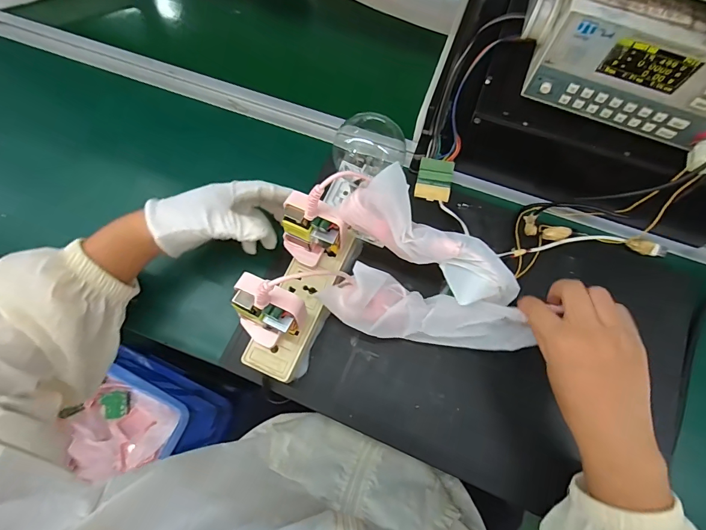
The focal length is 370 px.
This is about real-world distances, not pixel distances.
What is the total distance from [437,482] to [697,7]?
0.552m

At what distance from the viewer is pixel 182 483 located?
0.315 m

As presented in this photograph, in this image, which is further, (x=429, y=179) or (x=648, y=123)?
(x=429, y=179)

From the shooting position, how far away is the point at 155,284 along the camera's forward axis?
461mm

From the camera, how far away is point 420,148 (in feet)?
1.526

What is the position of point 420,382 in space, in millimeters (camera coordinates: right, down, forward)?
(69, 119, 378)

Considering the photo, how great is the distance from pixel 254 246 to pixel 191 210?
79 mm

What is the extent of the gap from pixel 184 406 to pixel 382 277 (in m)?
0.444

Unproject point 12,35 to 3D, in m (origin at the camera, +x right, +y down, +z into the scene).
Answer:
(-0.494, -0.334, 0.544)

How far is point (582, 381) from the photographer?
283mm

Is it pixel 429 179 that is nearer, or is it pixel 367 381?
pixel 367 381

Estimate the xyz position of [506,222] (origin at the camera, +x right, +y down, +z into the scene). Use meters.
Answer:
(0.183, -0.051, 0.439)

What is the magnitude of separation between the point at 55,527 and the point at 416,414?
11.36 inches

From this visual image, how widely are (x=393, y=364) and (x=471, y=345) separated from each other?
0.081 m

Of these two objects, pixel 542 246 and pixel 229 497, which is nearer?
pixel 229 497

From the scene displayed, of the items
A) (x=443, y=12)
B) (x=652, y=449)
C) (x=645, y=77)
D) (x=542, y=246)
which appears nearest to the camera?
(x=652, y=449)

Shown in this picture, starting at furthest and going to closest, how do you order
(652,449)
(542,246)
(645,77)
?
1. (542,246)
2. (645,77)
3. (652,449)

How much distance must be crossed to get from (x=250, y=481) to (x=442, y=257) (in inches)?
11.27

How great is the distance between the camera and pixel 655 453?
271 millimetres

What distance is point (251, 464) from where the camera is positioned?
0.396 m

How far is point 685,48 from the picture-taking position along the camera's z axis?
27.3cm

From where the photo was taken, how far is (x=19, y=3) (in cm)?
57.5

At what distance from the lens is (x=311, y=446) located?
0.465 meters
